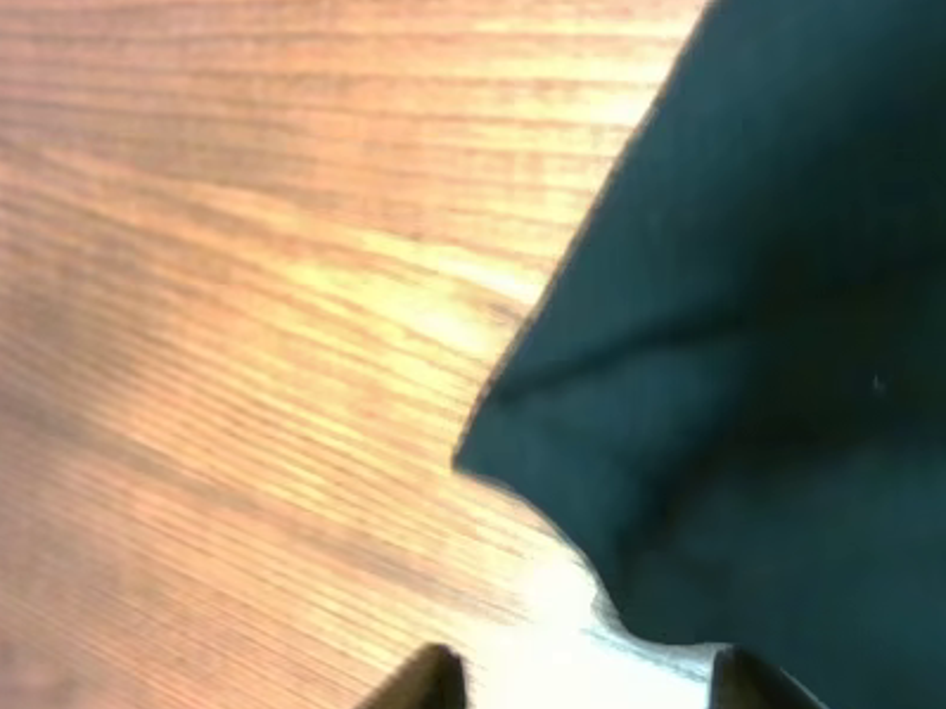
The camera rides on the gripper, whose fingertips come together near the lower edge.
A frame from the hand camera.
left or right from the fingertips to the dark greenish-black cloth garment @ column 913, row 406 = Right
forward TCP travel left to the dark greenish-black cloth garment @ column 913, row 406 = 5cm
